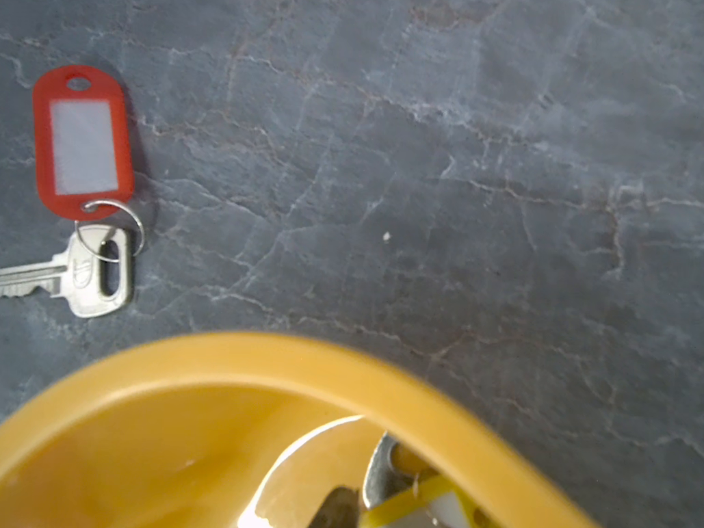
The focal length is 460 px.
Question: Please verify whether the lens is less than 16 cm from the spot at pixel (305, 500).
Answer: yes

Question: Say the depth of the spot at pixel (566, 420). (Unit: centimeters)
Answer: 10.3 cm

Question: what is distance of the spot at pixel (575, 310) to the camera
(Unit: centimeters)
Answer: 10.5 cm

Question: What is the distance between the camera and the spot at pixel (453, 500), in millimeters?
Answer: 103 mm

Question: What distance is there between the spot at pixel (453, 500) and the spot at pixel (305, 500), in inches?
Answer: 1.4 in

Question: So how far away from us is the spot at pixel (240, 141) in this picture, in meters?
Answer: 0.142 m

